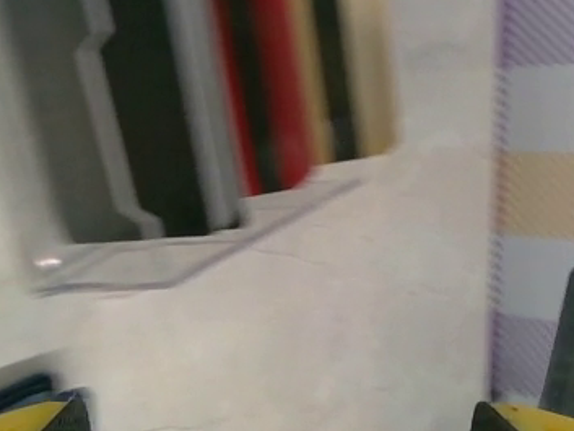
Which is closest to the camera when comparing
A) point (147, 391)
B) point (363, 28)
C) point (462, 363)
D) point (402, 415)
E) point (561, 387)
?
point (561, 387)

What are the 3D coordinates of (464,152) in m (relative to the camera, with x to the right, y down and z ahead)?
(0.149, -0.054, 0.539)

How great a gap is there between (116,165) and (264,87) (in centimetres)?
5.6

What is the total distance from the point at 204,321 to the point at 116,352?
49 millimetres

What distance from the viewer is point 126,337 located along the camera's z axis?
0.25 m

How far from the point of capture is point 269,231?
1.044 ft

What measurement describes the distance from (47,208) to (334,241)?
19.3 centimetres

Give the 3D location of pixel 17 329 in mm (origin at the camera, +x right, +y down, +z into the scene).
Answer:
(-88, 37, 208)

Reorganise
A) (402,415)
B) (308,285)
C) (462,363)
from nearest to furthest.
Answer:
(308,285) < (402,415) < (462,363)

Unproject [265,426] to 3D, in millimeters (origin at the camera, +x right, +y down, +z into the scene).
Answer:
(-11, 108, 331)

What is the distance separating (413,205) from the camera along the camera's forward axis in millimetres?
462

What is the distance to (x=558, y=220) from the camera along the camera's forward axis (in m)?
0.66

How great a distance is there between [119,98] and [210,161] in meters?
0.03

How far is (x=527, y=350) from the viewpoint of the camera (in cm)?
69.3

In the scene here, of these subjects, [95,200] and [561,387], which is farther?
[95,200]

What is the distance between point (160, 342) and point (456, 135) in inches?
13.45

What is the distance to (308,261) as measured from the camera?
1.152 feet

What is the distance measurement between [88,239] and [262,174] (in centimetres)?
6.2

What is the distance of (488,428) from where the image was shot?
86 millimetres

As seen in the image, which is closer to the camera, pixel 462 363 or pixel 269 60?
pixel 269 60

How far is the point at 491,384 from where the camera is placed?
72.0 cm

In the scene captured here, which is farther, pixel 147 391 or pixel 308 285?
pixel 308 285

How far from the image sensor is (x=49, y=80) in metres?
0.19
